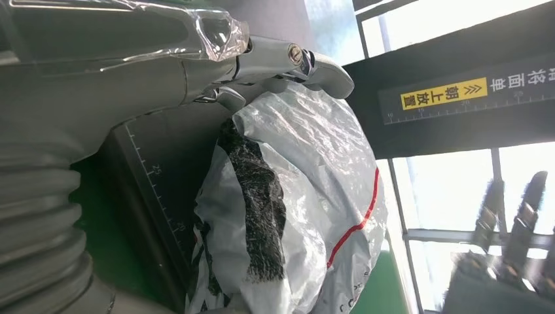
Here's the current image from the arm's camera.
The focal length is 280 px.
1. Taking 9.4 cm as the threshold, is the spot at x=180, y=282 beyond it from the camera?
Yep
